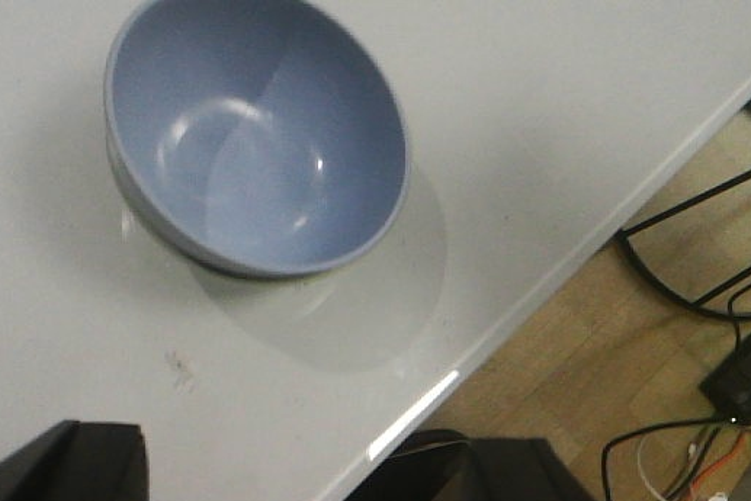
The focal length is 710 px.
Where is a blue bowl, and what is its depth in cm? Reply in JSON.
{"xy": [259, 151], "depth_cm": 36.7}
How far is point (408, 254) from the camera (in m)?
0.376
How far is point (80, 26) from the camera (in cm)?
36.7
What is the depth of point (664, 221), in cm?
139.3
